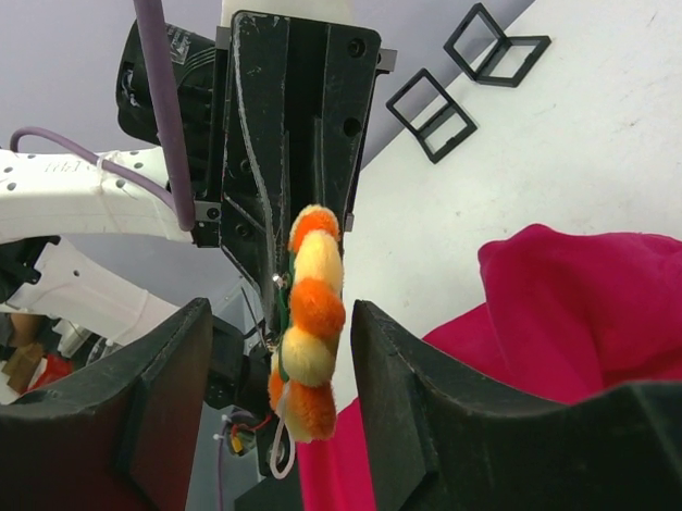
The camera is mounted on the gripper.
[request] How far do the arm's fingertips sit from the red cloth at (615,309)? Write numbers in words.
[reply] twenty-five centimetres
